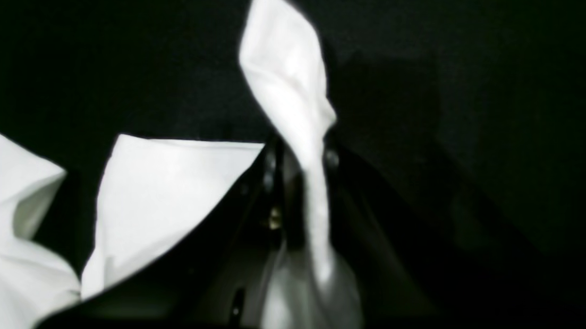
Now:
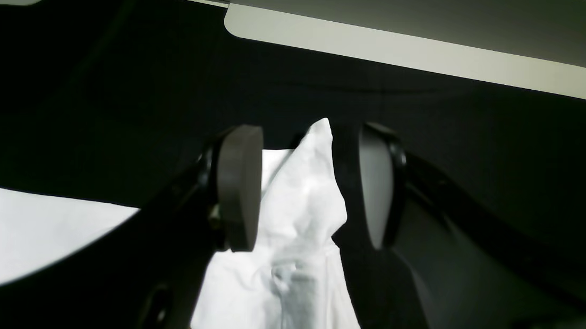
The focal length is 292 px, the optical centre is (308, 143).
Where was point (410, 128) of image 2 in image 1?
out of view
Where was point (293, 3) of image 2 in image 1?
out of view
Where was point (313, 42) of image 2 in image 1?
out of view
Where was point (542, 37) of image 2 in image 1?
out of view
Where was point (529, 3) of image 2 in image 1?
out of view
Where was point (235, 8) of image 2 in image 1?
out of view
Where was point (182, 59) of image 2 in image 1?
out of view
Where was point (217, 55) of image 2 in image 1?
out of view
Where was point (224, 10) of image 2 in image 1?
out of view
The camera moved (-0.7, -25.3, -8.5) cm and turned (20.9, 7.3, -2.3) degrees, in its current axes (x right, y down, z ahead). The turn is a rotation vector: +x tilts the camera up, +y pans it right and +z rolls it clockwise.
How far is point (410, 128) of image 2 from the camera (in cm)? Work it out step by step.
Same point in image 1: out of view, so can't triangulate
Depth ~ 34.9 cm
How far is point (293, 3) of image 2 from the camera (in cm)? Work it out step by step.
Same point in image 1: out of view, so can't triangulate
Depth ~ 39.5 cm
